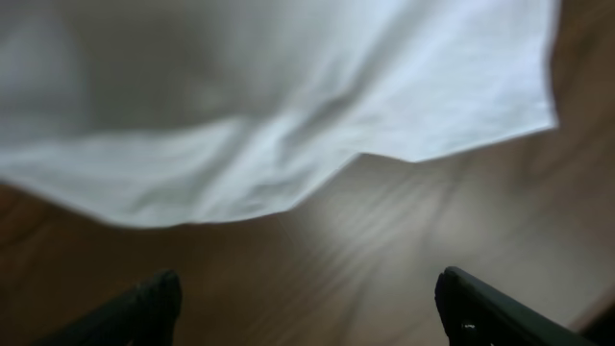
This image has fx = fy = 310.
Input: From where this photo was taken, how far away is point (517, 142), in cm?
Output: 21.3 cm
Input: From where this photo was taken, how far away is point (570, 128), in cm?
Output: 21.5 cm
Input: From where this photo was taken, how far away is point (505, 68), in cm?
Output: 19.9 cm
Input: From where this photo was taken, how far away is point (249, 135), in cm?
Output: 19.1 cm
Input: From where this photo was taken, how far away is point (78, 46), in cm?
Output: 16.7 cm
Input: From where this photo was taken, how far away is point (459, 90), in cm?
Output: 19.9 cm
